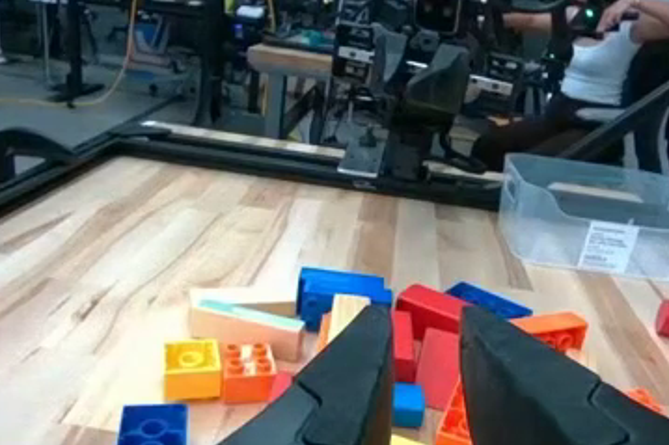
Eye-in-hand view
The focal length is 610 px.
**If this photo were rotated 90 degrees clockwise, would the blue brick at 409,393 be below or above the yellow cube at 189,356? Return JSON.**
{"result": "below"}

**Which edge should a side-to-side scan start from, right or left, if the blue brick at 409,393 is meant to come after the yellow cube at 189,356? Return JSON.**
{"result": "left"}

